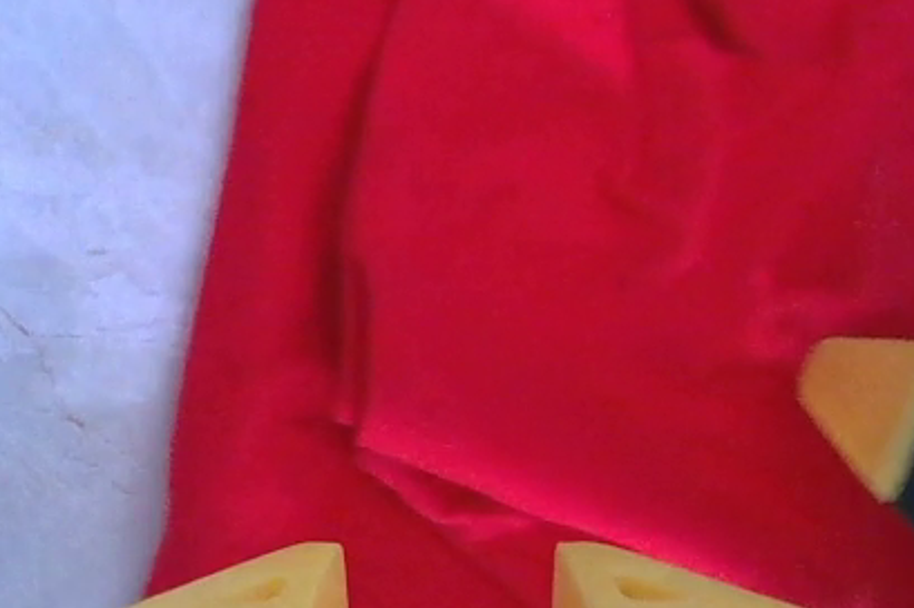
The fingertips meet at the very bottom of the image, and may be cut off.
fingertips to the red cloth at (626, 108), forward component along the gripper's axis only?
The red cloth at (626, 108) is 12.4 cm ahead.
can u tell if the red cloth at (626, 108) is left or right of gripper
Hmm, right.
